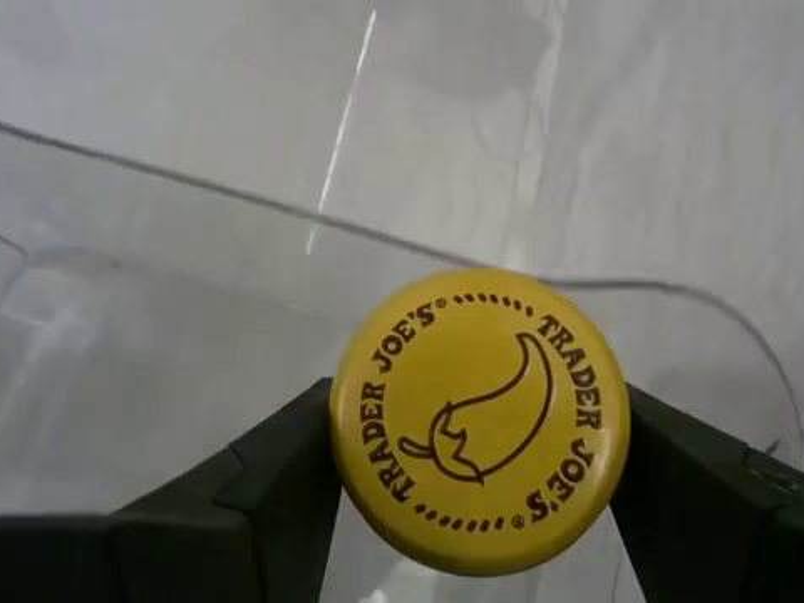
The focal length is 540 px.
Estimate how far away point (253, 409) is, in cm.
21.0
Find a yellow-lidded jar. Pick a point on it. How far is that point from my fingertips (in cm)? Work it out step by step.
Where the fingertips would meet: at (472, 401), depth ≈ 11.0 cm
Yellow-lidded jar: at (479, 424), depth ≈ 8.0 cm
Ahead = object depth - fingertip depth = 8.0 - 11.0 = -3.0 cm
Right of the fingertips ≈ -0.2 cm
Down from the fingertips ≈ -0.2 cm
Straight-line distance = √(ahead² + right² + down²) = √((-3.0)² + (-0.2)² + (-0.2)²) = 3.0 cm
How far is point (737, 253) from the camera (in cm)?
24.5
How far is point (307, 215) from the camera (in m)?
0.229
